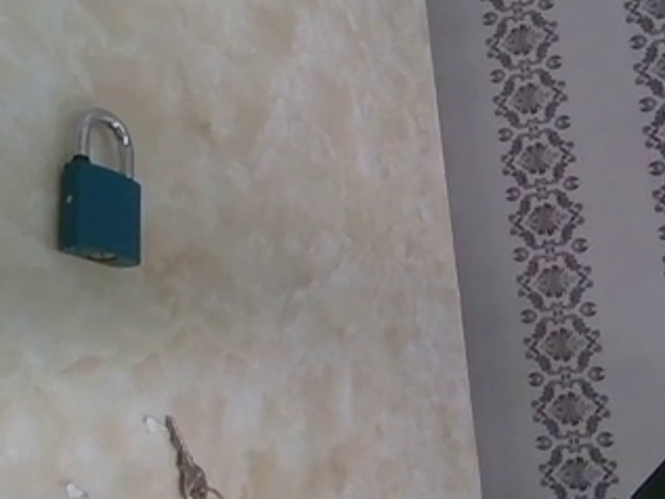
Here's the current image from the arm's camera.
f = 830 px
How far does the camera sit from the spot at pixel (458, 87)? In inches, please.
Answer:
33.0 inches
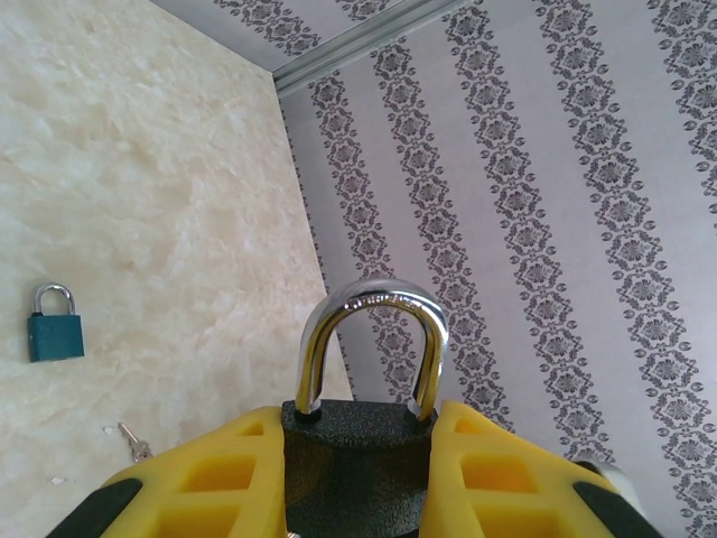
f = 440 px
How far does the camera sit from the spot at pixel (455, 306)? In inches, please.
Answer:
29.6 inches
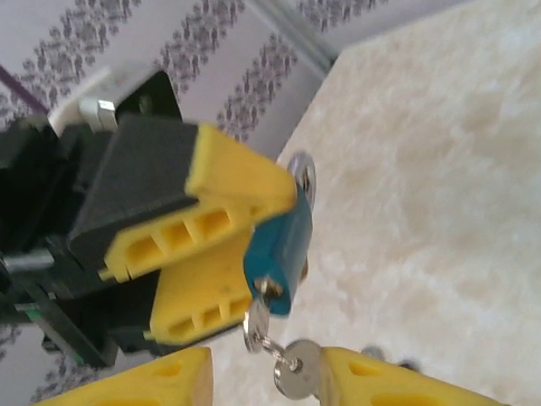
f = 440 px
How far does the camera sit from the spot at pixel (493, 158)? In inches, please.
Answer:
15.0 inches
